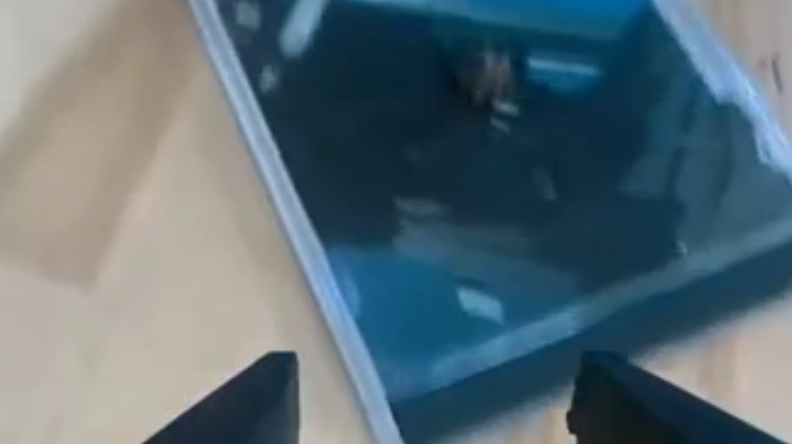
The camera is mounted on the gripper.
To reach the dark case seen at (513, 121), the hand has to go right.
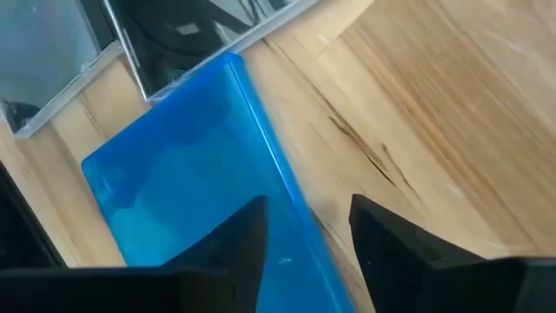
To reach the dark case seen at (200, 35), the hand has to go left.
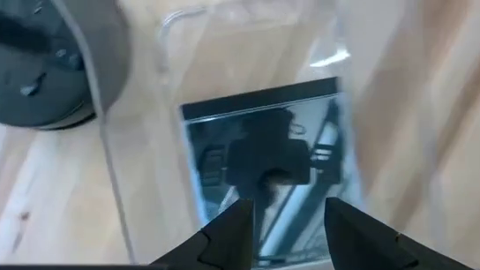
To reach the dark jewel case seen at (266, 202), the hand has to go left.
